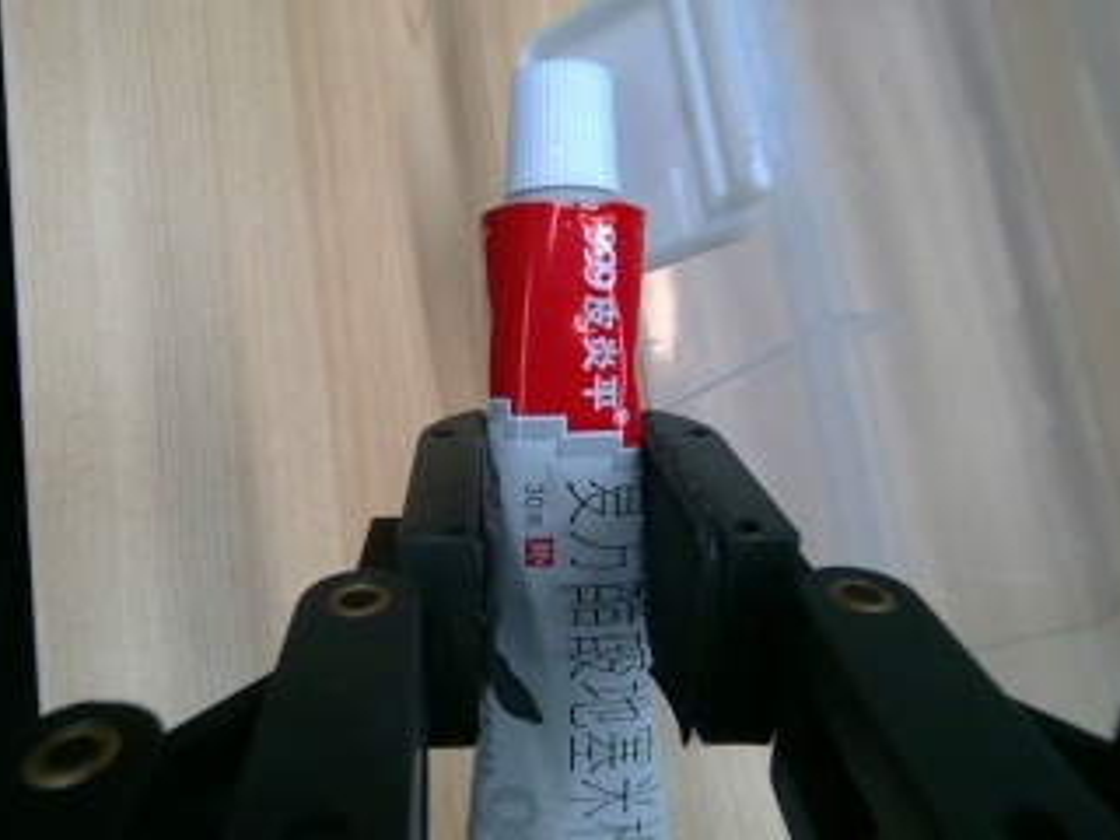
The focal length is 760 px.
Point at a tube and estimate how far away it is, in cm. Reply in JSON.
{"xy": [568, 782], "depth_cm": 9.3}
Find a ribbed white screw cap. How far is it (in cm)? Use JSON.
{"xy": [565, 159], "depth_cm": 9.5}
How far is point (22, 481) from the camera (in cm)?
20.9
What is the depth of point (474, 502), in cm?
8.3
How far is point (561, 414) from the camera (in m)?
0.09
